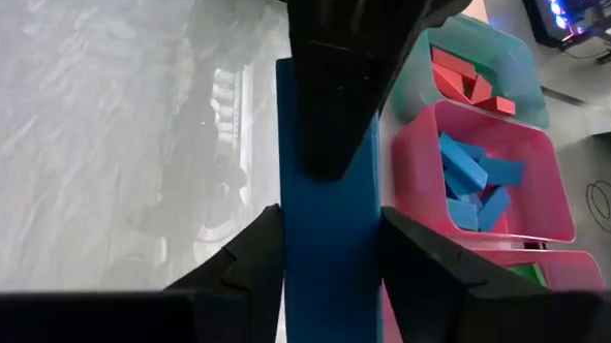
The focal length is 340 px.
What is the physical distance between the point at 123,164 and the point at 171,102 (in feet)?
0.215

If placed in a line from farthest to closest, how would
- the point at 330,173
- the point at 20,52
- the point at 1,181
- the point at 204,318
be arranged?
the point at 20,52
the point at 1,181
the point at 330,173
the point at 204,318

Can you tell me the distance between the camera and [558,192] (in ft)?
1.277

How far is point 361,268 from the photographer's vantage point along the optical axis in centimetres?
9.5

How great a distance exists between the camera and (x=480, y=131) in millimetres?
384

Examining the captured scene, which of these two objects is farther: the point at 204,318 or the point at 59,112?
the point at 59,112

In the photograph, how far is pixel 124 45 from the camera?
0.894ft

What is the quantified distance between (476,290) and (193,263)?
225 millimetres

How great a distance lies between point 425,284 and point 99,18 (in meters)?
0.318

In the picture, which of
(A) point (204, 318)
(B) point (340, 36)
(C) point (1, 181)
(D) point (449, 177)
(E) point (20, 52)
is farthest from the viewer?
(D) point (449, 177)

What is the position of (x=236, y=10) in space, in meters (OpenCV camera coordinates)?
(-0.071, -0.163, 0.335)

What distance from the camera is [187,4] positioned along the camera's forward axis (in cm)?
31.2

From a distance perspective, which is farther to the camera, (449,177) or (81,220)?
(449,177)

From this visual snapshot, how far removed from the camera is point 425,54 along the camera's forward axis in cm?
37.4

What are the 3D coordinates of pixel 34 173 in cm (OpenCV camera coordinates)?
(-18.3, 0.1, 21.8)

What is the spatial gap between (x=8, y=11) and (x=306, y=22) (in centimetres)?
29.4

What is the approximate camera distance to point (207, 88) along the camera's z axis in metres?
0.296

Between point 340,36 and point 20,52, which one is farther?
point 20,52

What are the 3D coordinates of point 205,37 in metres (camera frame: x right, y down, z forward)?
(-0.094, -0.126, 0.310)

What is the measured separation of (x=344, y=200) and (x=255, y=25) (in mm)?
300

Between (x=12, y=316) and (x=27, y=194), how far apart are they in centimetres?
23.7

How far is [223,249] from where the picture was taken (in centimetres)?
7.5

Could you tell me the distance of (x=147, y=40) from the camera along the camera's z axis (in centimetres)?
28.3
